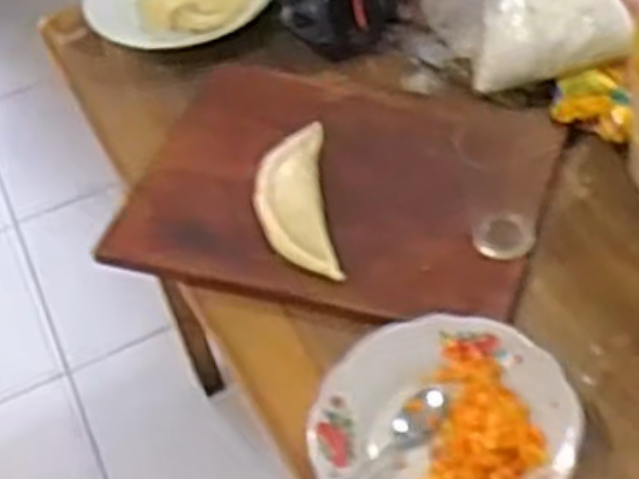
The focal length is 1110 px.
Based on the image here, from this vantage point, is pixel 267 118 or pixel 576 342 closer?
pixel 576 342

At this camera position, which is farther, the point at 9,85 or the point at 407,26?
the point at 9,85

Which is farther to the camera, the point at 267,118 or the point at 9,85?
the point at 9,85

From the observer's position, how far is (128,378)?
1.843 m

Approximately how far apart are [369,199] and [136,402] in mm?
904

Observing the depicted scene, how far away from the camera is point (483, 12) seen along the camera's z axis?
1085mm

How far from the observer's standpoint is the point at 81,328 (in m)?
1.990

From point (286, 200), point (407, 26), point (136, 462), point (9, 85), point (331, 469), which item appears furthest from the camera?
point (9, 85)

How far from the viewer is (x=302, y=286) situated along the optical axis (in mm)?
991

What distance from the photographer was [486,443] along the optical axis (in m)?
0.841

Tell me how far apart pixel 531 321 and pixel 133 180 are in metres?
0.427

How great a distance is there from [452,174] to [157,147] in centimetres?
30.8

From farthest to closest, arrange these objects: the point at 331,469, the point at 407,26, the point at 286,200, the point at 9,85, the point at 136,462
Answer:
the point at 9,85 → the point at 136,462 → the point at 407,26 → the point at 286,200 → the point at 331,469

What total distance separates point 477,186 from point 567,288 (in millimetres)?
133

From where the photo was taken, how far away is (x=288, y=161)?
1.054 m

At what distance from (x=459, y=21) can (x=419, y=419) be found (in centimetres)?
43.2

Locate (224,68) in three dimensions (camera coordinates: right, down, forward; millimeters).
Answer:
(-100, -183, 1182)

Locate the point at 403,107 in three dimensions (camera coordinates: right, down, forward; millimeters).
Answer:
(85, -132, 1099)

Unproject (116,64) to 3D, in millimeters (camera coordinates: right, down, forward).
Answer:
(-221, -191, 1218)

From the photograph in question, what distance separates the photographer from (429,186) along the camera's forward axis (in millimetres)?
1041

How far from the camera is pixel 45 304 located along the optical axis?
79.58 inches

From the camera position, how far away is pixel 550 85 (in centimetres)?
109.8

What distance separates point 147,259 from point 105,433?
844 mm
